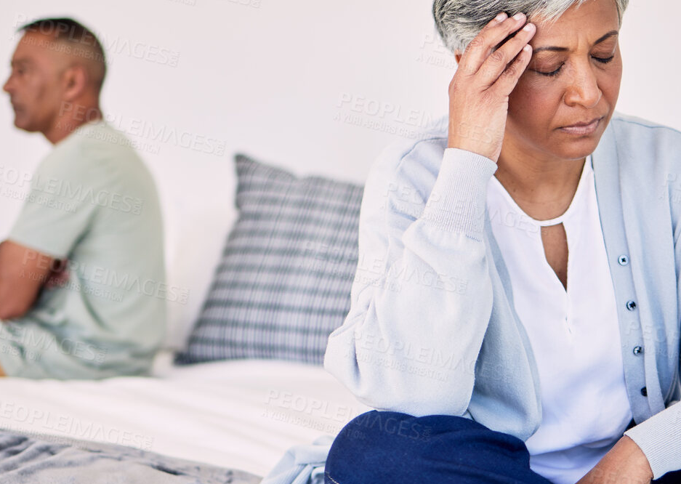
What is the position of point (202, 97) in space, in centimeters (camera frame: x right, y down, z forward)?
(-44, -46, 329)

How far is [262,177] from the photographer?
2.77m

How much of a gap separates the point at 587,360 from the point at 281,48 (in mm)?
2013

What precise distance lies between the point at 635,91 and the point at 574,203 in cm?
141

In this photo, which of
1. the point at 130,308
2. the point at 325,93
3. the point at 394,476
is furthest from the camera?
the point at 325,93

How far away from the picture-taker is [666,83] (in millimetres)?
2752

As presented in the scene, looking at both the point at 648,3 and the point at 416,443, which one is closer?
the point at 416,443

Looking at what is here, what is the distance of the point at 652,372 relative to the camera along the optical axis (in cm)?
140

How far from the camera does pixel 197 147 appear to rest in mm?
3292

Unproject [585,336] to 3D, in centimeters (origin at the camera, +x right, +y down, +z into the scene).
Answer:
(35, 13, 142)

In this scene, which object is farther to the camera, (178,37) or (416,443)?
(178,37)

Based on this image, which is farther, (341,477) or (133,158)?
(133,158)

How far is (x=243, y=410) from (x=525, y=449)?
92 cm

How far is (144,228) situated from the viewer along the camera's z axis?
2.57 meters

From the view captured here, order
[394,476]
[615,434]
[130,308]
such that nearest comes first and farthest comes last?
[394,476]
[615,434]
[130,308]

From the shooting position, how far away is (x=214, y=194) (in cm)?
326

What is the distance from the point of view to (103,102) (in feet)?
11.1

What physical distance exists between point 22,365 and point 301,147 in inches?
44.4

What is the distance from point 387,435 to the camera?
3.94 ft

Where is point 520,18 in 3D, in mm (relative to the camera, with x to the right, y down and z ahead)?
(237, -293, 1336)

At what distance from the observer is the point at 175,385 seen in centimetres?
228

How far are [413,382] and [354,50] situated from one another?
2.01 meters

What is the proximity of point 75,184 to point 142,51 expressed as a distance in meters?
1.01
